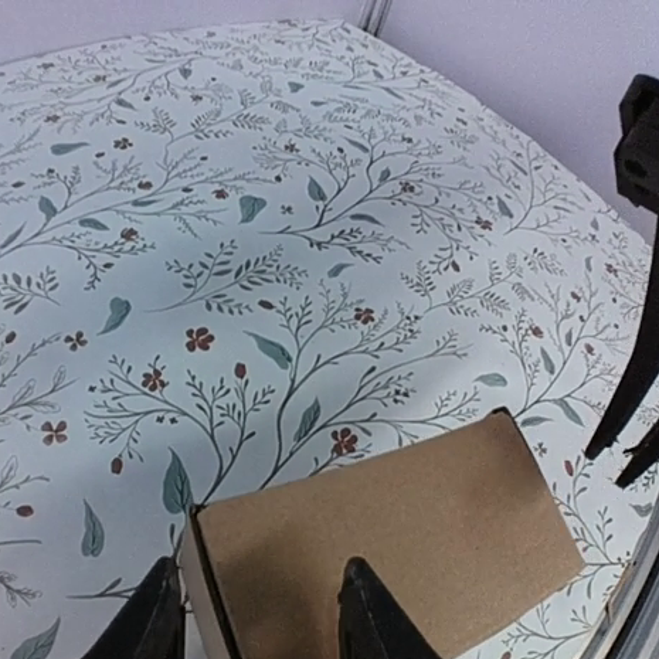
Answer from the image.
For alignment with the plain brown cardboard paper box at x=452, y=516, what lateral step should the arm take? 2.1 inches right
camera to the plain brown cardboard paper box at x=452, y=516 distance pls approximately 4.8 inches
